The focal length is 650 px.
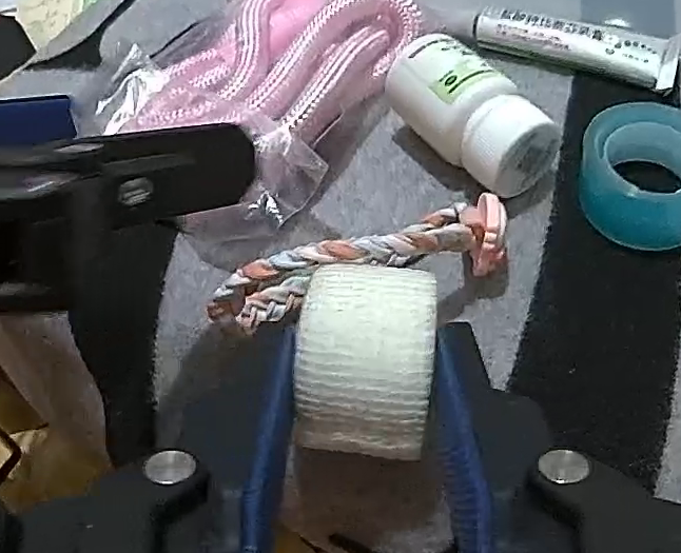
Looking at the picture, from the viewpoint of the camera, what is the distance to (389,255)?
0.14 m

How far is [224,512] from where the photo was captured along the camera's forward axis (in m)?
0.07

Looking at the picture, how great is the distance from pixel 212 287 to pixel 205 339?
0.054 ft

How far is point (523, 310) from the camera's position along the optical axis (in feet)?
0.50

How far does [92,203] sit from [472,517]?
7.0 centimetres

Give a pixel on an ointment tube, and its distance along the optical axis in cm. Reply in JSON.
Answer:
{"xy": [569, 42], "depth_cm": 19.7}

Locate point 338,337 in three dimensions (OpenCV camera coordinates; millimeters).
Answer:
(0, 11, 114)

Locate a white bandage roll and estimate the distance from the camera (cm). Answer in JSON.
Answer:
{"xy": [364, 370], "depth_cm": 11.3}

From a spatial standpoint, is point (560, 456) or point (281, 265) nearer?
point (560, 456)

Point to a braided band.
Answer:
(362, 250)

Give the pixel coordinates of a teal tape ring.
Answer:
[649,176]

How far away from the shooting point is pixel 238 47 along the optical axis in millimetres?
210

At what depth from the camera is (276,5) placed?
8.78 inches

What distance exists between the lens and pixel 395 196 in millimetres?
185

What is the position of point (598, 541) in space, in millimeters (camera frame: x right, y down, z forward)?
(28, 31, 65)

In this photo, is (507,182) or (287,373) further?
(507,182)

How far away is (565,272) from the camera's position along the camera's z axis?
0.16 meters

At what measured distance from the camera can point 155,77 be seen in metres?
0.20

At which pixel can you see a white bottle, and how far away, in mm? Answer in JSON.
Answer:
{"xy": [469, 111], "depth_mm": 165}

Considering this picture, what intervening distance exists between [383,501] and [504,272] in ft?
0.21

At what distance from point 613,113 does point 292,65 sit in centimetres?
9.9

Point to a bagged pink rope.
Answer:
[255,74]

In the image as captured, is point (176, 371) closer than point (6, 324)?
Yes
